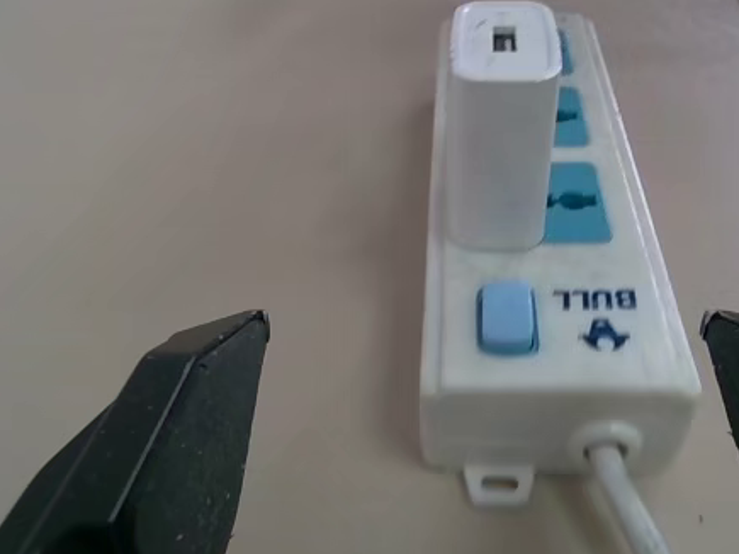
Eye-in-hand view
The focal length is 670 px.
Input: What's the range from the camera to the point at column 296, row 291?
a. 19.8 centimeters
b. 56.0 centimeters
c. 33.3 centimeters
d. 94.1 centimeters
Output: a
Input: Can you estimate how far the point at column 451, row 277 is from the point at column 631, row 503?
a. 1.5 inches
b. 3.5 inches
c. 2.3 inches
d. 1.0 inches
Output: c
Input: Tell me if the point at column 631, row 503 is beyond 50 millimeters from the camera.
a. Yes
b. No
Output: a
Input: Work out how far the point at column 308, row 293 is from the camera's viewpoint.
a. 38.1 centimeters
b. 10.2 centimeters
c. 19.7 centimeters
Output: c
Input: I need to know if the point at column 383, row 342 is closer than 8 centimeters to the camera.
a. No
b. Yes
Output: a
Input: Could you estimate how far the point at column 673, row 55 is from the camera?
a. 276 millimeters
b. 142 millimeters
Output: a
